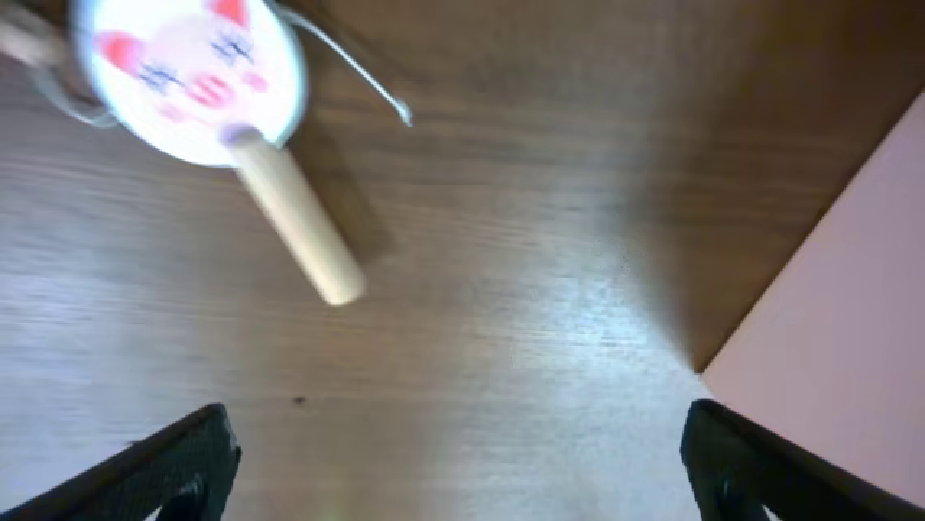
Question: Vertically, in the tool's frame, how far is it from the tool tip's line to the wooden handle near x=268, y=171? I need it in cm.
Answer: About 3.7 cm up.

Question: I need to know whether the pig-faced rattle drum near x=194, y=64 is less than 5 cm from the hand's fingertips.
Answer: No.

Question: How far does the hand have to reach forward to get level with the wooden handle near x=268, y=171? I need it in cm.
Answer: The wooden handle near x=268, y=171 is 5.8 cm ahead.

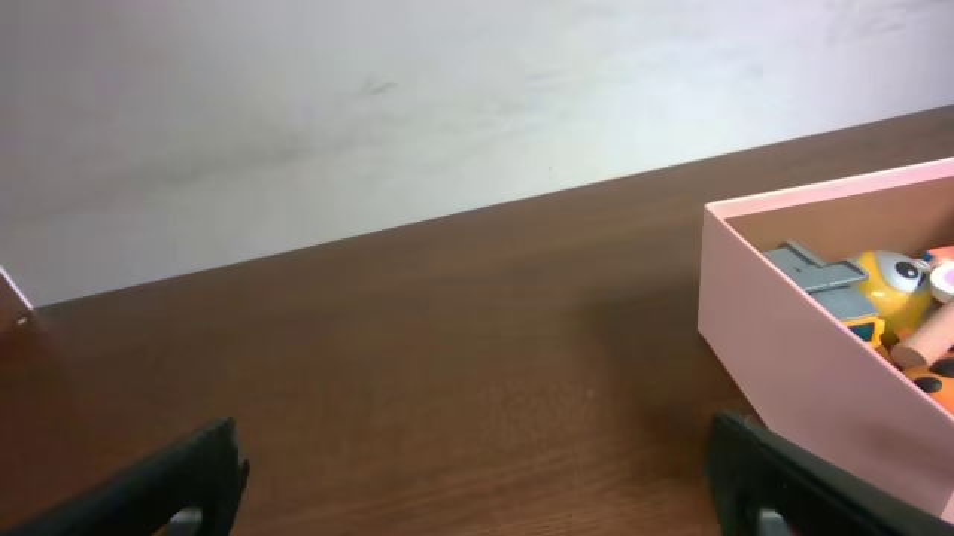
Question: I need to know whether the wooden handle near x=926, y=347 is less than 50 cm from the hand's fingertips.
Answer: Yes.

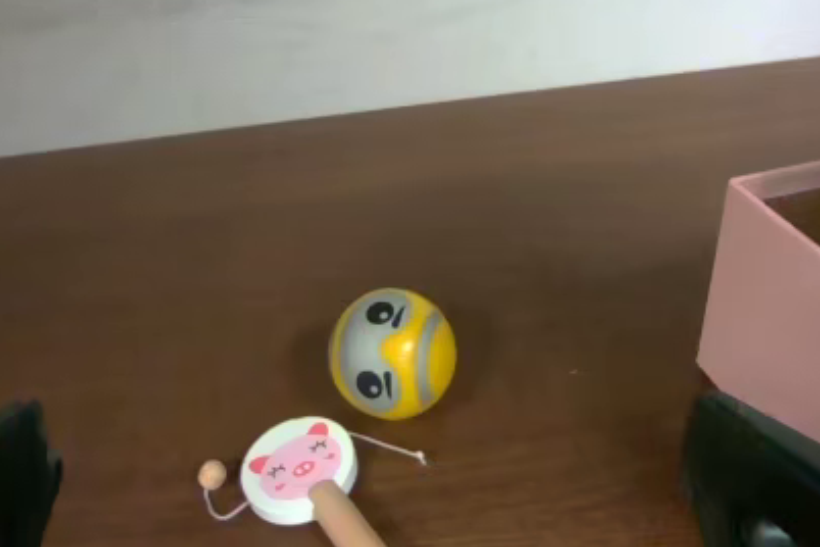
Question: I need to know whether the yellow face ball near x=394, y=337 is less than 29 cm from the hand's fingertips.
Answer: Yes.

